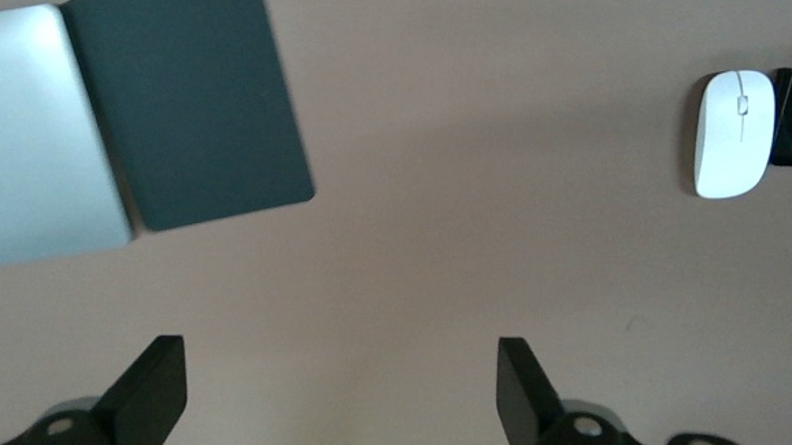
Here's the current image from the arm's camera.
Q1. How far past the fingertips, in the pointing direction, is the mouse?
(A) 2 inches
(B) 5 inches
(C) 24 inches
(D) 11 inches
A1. (D) 11 inches

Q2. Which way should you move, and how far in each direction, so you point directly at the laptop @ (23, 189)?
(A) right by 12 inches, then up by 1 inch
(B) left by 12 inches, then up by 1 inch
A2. (B) left by 12 inches, then up by 1 inch

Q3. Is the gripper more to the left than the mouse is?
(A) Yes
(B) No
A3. (A) Yes

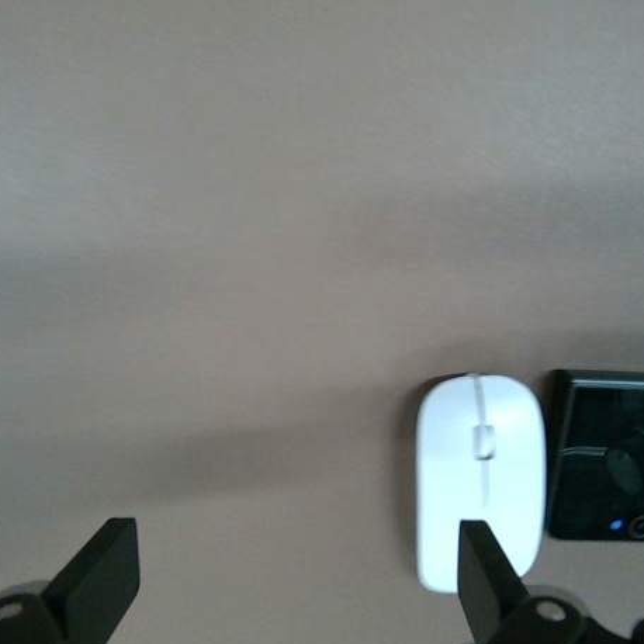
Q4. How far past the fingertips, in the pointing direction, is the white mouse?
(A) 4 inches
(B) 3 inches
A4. (B) 3 inches

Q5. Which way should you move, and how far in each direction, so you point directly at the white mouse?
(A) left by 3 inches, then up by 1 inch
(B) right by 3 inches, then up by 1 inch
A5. (B) right by 3 inches, then up by 1 inch

